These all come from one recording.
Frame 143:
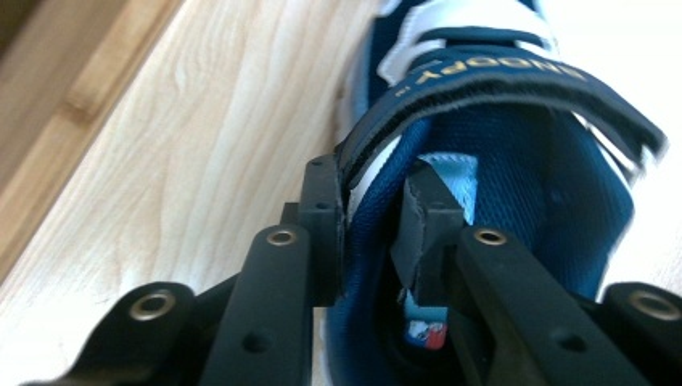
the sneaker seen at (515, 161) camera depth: 0.104 m
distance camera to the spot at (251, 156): 0.187 m
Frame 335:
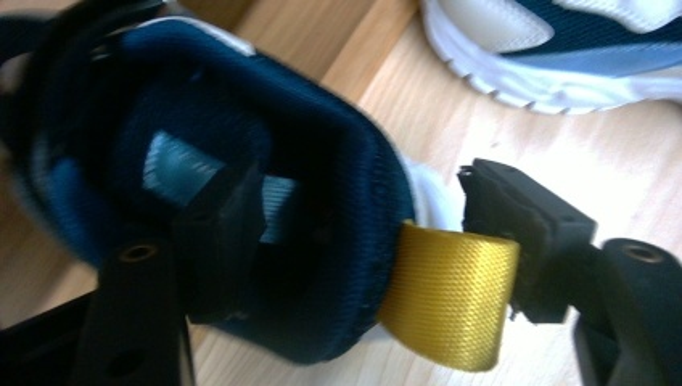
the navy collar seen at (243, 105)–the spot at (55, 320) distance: 0.076 m
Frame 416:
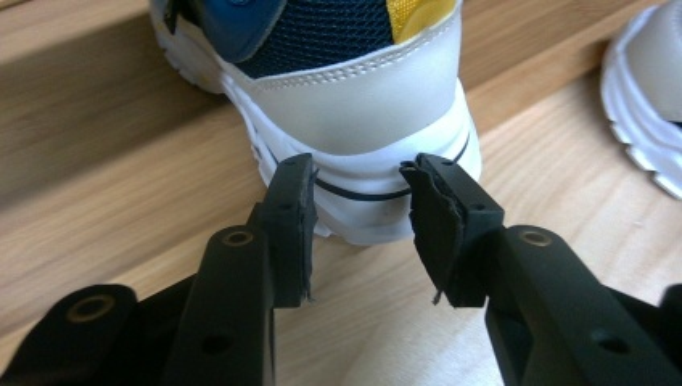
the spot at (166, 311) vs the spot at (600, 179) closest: The spot at (166, 311)
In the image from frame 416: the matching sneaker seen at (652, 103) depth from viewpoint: 0.145 m
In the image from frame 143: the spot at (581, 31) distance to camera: 0.182 m
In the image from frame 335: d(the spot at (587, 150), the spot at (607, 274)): 0.140 m
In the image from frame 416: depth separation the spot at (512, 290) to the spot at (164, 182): 0.086 m
